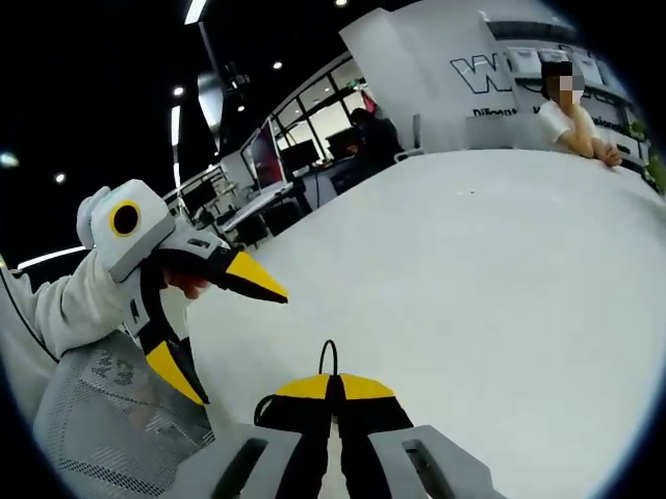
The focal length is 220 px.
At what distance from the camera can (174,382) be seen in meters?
0.091

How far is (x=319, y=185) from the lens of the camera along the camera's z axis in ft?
6.148

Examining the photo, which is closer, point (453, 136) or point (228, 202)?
point (453, 136)

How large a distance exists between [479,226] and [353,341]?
0.251 m

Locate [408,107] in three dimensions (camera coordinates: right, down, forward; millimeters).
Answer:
(743, -1601, 1737)

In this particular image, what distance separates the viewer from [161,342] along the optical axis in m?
0.104

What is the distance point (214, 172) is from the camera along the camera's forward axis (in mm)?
4089

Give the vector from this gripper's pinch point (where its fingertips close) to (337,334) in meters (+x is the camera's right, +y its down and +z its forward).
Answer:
(-0.002, 0.013, 0.101)

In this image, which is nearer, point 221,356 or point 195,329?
point 221,356

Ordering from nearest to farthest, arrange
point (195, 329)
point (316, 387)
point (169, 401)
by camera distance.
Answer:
point (316, 387), point (169, 401), point (195, 329)

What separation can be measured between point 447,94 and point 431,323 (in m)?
2.268

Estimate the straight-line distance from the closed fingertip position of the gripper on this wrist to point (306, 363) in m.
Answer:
0.097

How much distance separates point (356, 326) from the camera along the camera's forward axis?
22.6 centimetres

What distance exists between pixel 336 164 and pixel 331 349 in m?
1.945

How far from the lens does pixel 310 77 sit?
8.837 feet

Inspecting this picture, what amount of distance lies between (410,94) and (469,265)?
2295 mm

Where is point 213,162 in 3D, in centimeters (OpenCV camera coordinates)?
(-281.1, -235.7, 413.9)

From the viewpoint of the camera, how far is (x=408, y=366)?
6.45 inches

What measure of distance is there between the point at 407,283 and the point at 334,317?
95 mm

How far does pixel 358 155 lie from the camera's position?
1.918m

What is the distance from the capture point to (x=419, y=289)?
0.232 metres

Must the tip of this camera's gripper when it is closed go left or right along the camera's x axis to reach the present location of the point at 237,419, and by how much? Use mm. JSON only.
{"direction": "left", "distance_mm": 104}

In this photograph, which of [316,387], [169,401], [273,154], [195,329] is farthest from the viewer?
[273,154]

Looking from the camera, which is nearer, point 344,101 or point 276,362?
point 276,362

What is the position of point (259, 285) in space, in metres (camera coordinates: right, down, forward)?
(-0.049, 0.014, 0.138)

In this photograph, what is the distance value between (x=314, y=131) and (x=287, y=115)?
2.532 ft

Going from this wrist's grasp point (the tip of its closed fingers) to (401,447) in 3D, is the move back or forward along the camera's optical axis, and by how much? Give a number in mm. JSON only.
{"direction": "back", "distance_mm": 81}
